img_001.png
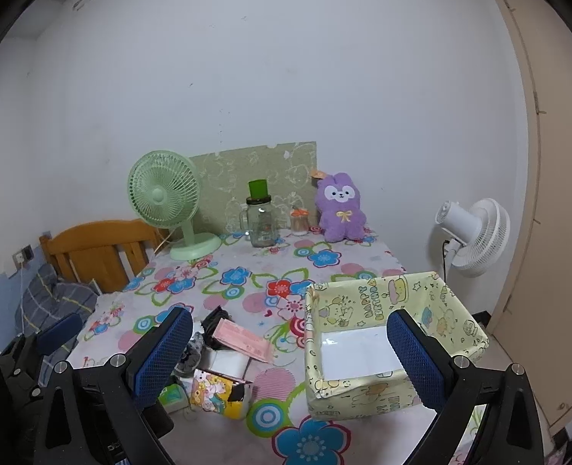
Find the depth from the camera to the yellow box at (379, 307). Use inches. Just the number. 12.1
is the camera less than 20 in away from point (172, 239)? no
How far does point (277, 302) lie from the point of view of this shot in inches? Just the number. 17.1
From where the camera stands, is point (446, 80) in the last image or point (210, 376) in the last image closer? point (210, 376) in the last image
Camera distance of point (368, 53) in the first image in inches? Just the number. 22.9
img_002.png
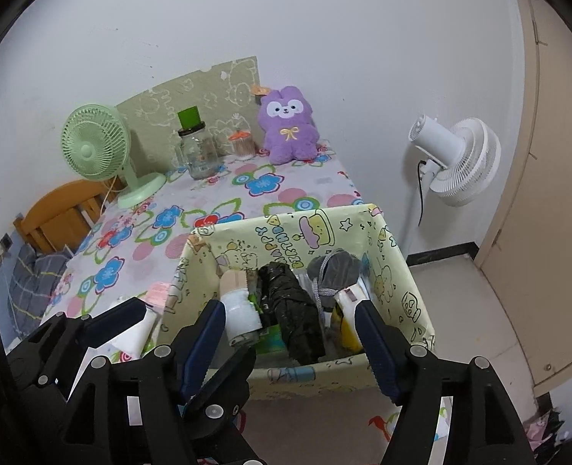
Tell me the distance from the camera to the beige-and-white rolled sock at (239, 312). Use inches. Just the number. 8.2
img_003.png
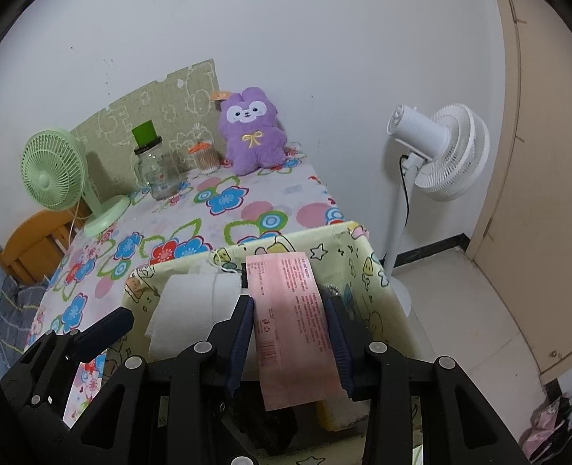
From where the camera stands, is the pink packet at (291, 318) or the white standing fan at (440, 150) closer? pink packet
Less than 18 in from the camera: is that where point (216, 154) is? no
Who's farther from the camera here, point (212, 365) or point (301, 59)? point (301, 59)
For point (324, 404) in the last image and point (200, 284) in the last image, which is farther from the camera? point (200, 284) in the last image
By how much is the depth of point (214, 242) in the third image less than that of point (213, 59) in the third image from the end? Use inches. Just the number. 10.1
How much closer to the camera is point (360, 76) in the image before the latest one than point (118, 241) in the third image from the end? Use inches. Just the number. 9.7
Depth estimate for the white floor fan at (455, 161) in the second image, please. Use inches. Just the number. 20.0
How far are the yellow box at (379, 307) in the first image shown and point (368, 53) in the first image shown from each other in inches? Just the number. 30.4
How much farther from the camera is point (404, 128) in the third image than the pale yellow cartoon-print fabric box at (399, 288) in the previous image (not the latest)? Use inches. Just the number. 12.1
